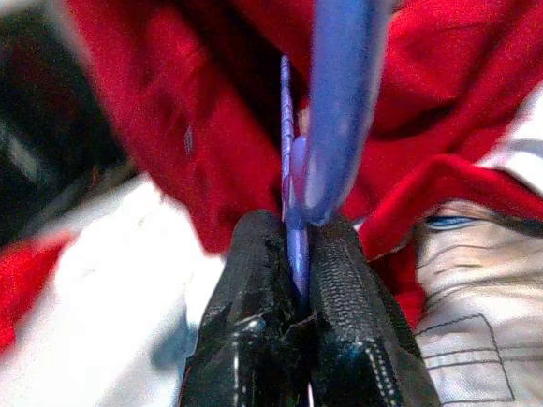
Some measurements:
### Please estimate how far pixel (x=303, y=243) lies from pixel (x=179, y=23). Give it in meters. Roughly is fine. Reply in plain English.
As the crow flies, pixel (x=303, y=243) to pixel (x=179, y=23) is 0.13 meters.

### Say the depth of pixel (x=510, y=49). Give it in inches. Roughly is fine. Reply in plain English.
In camera coordinates, pixel (x=510, y=49) has a depth of 5 inches.

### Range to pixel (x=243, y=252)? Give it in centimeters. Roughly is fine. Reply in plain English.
The range from the camera to pixel (x=243, y=252) is 7 centimeters.

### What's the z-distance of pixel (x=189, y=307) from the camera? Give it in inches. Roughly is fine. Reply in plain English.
Pixel (x=189, y=307) lies at roughly 12 inches from the camera.

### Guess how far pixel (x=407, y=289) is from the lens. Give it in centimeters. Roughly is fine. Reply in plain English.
Pixel (x=407, y=289) lies at roughly 19 centimeters from the camera.

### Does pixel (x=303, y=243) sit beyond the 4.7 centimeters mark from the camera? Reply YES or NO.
YES

